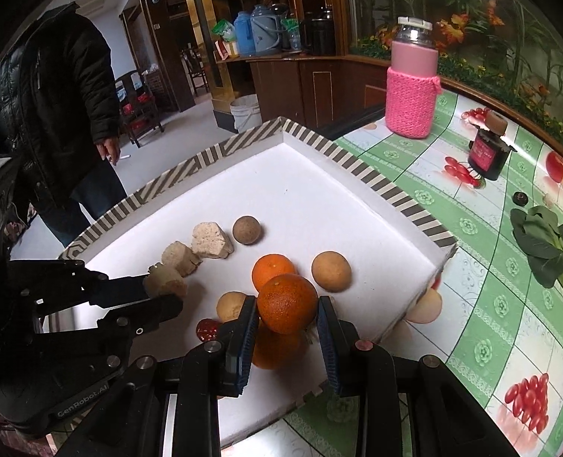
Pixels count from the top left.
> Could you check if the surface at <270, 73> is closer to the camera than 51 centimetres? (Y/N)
N
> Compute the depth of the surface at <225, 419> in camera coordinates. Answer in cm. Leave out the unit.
10.6
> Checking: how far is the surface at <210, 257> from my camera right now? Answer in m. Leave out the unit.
0.182
